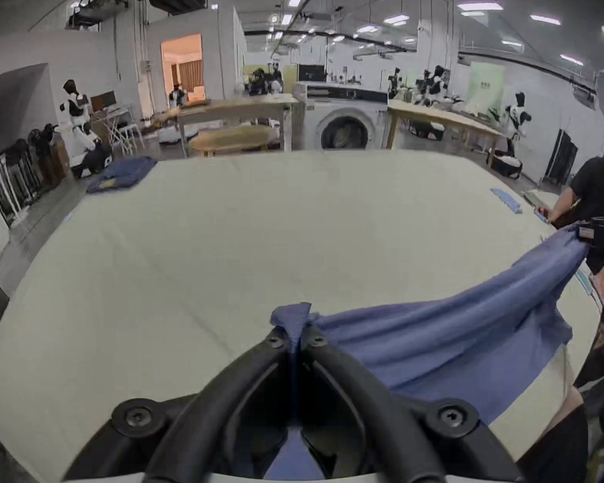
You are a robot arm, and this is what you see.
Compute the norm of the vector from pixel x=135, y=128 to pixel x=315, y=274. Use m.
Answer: 4.121
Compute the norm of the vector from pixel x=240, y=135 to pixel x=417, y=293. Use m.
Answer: 1.703
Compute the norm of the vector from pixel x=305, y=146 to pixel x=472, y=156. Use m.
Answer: 3.880
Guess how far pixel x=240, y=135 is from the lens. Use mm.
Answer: 1588
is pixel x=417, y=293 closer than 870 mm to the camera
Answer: yes
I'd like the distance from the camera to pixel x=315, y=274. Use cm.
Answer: 38.1
